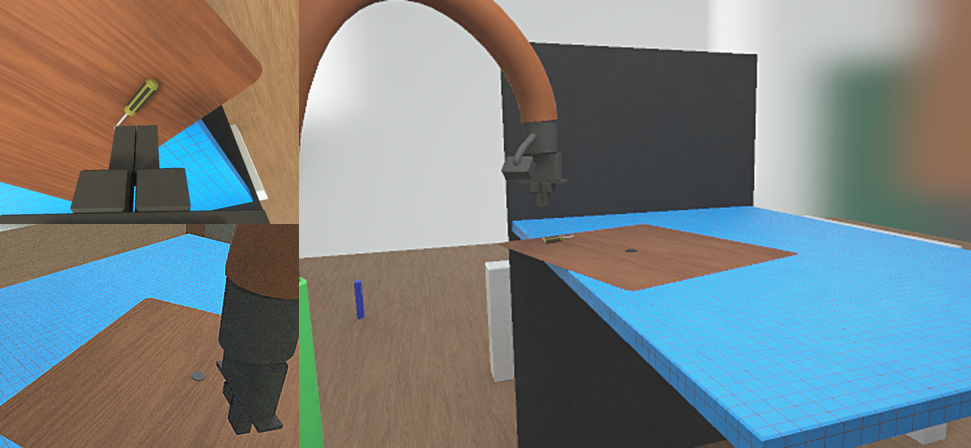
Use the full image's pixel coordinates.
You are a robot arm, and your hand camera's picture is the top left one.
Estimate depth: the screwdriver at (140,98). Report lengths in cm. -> About 19.2 centimetres.
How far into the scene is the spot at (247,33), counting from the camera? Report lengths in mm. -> About 973 millimetres.
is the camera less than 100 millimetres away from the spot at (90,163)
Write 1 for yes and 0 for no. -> 0
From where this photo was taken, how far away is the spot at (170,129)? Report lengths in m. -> About 0.246 metres.
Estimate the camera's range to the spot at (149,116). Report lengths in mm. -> About 230 millimetres.
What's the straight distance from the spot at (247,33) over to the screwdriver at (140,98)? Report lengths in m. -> About 1.001 metres.
